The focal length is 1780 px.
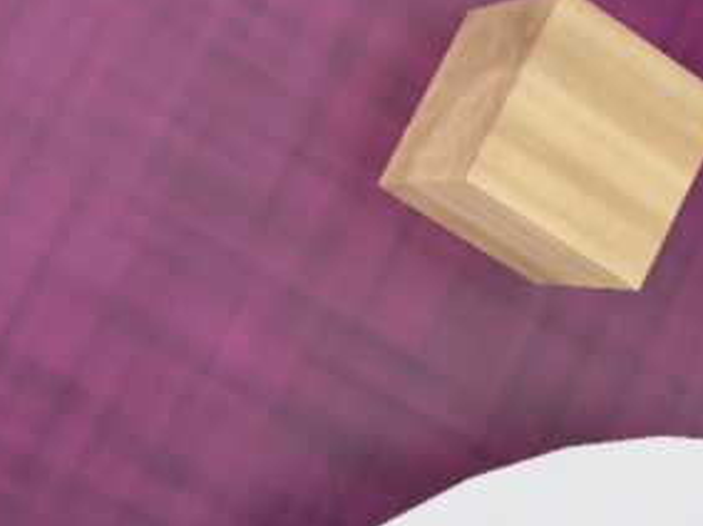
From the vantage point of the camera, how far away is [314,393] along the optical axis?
0.24 meters

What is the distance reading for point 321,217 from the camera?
245 mm

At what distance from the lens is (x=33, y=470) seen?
231mm

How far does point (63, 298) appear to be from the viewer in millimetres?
232

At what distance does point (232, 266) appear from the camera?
240 millimetres

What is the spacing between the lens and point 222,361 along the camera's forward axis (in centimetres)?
24.0

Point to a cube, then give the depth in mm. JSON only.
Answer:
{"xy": [557, 142], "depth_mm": 226}
